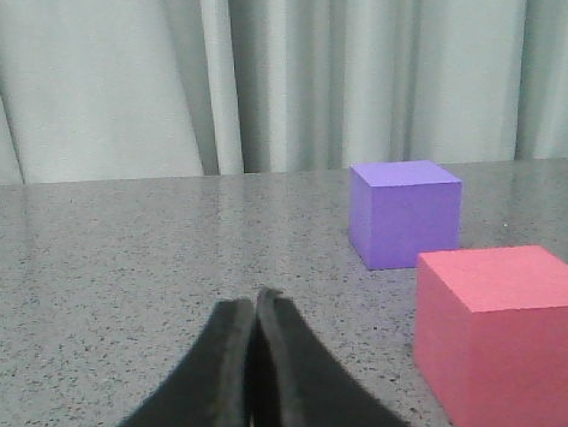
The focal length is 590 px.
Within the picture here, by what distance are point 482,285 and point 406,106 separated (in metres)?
0.47

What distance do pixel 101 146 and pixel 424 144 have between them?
36.9cm

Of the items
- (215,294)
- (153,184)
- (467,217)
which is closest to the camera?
(215,294)

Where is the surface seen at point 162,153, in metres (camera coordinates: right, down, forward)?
(-0.135, -0.067, 0.647)

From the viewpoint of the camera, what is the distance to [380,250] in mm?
402

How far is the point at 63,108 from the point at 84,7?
0.11 meters

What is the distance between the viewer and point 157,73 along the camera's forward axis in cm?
61.7

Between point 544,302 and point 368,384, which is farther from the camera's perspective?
point 368,384

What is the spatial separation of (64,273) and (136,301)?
0.08m

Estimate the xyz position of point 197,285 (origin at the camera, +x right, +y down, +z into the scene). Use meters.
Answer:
(-0.057, 0.048, 0.388)

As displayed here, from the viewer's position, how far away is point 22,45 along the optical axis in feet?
1.97

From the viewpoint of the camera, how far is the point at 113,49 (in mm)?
605

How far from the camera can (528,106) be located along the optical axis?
687 millimetres

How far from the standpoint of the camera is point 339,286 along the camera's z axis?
0.38 m

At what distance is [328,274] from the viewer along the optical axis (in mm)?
401

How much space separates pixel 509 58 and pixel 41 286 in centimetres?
52.1

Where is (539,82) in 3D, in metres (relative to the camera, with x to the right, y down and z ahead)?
(0.284, -0.146, 0.674)

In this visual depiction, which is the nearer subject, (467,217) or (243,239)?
(243,239)

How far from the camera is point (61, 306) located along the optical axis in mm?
364

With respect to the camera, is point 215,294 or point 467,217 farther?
point 467,217

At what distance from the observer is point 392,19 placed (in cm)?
62.6

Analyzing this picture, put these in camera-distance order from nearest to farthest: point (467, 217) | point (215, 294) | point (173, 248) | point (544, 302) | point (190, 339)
point (544, 302)
point (190, 339)
point (215, 294)
point (173, 248)
point (467, 217)

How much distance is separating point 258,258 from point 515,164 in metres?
0.37
